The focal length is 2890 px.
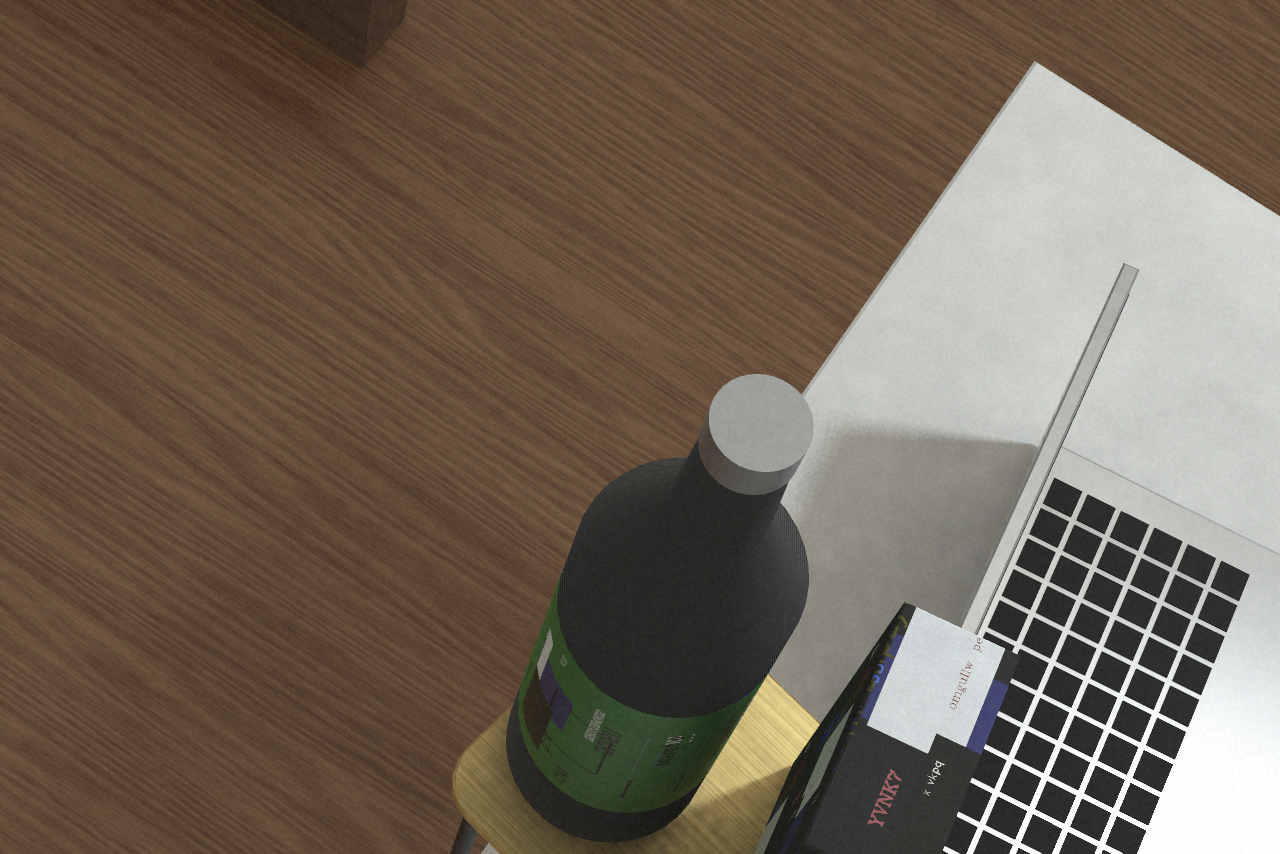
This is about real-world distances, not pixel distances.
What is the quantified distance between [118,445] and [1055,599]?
117.4 centimetres

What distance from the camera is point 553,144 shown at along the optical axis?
102.79 inches

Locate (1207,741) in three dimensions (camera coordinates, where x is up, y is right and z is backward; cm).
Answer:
(-15.6, 28.2, -143.7)

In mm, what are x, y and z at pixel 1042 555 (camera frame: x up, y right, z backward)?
(-65, 204, -1462)

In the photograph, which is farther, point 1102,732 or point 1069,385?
point 1102,732

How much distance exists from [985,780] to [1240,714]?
0.459 ft

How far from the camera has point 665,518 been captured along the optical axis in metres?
0.864

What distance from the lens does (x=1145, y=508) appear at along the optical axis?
1483mm

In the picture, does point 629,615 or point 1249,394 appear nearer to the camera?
point 629,615

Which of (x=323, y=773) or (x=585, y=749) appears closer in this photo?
(x=585, y=749)

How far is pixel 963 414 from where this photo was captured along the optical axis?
59.14 inches

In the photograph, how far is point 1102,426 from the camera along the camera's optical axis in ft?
4.961

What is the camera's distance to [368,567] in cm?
242.1

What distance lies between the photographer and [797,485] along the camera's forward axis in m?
1.471

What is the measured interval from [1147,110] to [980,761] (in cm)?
142.6

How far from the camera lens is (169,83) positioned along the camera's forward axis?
8.448 ft

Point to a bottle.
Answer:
(665,622)

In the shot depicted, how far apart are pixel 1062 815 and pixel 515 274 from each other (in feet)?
4.038
